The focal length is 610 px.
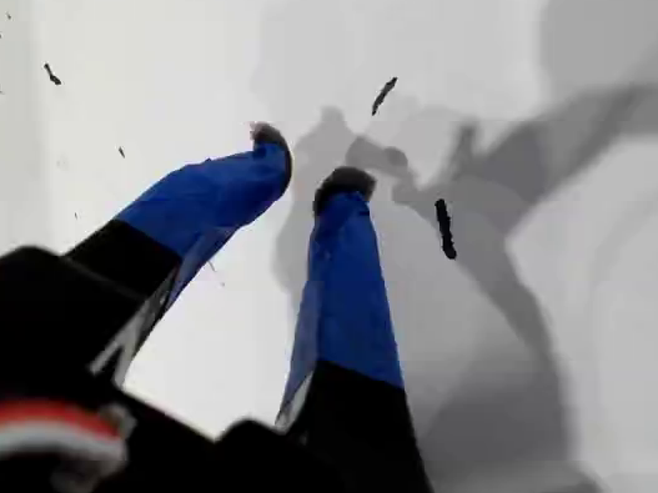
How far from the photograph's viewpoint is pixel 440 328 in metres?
0.181

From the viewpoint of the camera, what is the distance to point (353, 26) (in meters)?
0.175

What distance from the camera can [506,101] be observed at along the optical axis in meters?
0.161

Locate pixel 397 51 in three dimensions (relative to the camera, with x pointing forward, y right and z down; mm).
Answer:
(172, 19, -55)

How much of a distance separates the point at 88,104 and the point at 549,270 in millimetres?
177

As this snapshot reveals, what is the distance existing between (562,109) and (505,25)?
2.6cm

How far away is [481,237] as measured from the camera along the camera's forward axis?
171mm

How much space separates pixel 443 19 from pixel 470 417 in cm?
11.3

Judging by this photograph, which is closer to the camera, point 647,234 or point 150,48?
point 647,234

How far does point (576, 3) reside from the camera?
0.490ft

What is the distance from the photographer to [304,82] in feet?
0.607

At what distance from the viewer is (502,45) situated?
15.9 cm

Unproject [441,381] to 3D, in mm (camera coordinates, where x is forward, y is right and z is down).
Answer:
(184, 34, 40)

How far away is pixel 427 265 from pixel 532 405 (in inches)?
1.90

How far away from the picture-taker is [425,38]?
0.550ft

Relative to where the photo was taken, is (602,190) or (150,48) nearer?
(602,190)

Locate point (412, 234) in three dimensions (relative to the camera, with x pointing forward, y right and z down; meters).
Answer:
(0.180, 0.025, -0.004)

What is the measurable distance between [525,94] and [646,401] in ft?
0.277

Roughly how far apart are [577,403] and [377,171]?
8.4 cm

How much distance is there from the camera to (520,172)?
0.535ft
